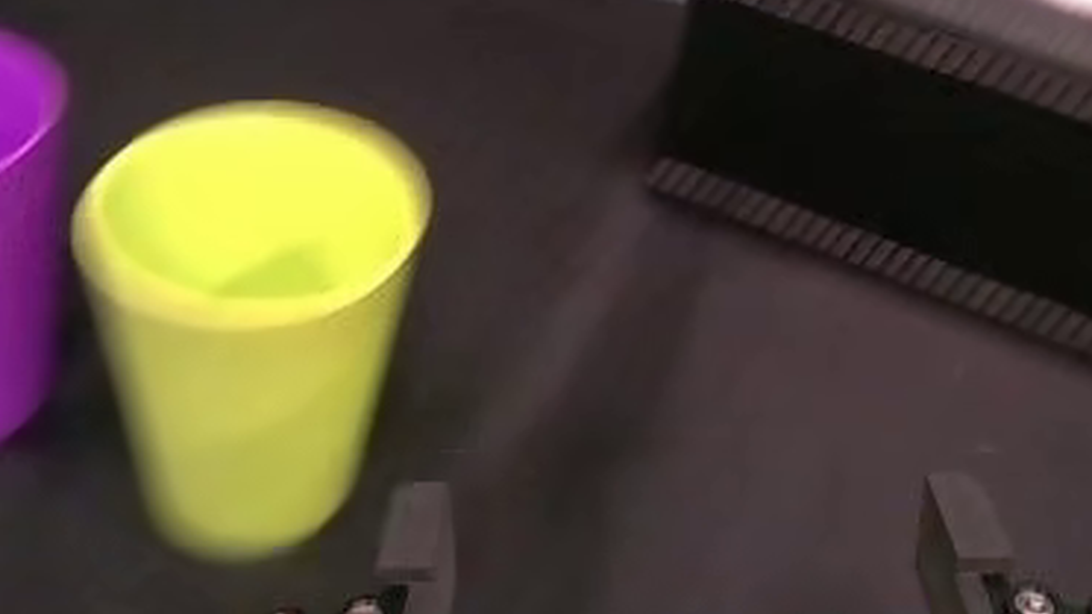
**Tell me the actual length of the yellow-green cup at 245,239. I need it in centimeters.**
10.0 centimetres.

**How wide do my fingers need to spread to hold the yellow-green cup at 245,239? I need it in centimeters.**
6.0 centimetres.

